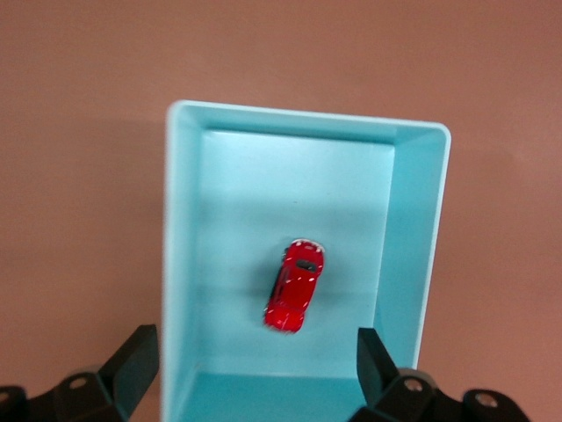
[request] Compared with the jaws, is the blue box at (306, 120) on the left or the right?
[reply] Right, as far as I can tell.
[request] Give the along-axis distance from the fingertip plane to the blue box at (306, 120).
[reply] Around 153 mm forward.
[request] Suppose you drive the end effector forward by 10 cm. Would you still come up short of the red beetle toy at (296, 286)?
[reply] yes
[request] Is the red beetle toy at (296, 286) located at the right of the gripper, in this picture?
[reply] yes
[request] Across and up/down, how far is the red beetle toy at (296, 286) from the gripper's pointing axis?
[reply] The gripper should go 26 mm right and 39 mm down.
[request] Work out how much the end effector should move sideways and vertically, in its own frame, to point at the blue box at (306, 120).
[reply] To line the gripper up with the blue box at (306, 120) in its own frame, it should move 33 mm right and 125 mm up.
